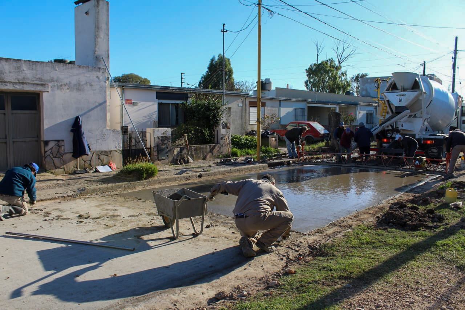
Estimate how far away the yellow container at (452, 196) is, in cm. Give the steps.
Edge pixels: (451, 187), (451, 203)
Physical size: about 32.8 cm
Apparent size = 203 - 187 = 16 px
Focal length: about 370 px
Depth = focal length * physical size / apparent size = 370 * 32.8 / 16 = 758.5 cm
